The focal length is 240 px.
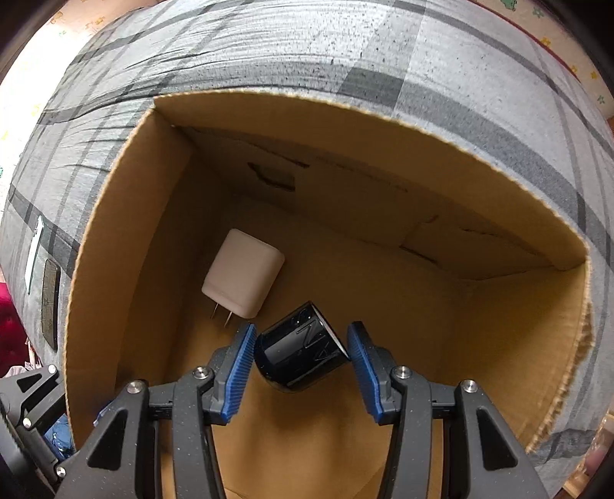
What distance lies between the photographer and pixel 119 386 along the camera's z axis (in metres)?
0.111

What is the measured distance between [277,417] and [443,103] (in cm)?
32.8

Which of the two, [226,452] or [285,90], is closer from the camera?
[226,452]

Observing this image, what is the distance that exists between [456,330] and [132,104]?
1.682 ft

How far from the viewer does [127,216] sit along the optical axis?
9.5cm

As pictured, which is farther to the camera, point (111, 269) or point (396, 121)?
point (111, 269)

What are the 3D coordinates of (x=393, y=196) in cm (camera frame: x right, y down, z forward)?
(3.9, -3.0, 9.4)

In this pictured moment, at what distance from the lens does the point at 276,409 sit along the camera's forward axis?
16.0 centimetres

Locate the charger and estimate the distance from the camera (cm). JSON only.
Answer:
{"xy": [244, 275], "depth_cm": 14.9}

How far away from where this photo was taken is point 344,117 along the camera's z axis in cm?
6.3

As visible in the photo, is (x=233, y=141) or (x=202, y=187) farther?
(x=202, y=187)

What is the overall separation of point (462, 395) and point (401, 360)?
0.096 m

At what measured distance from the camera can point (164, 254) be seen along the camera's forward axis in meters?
0.133

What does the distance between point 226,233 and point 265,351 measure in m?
0.110

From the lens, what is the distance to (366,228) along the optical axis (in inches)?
5.64

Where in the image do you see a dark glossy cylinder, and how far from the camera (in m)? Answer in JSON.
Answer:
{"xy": [296, 353], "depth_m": 0.101}

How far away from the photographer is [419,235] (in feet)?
0.388

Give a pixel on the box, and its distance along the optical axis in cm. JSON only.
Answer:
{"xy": [115, 238], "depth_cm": 9.2}

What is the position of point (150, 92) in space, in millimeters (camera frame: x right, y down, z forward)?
(-241, -274, 238)

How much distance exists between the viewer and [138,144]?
85mm
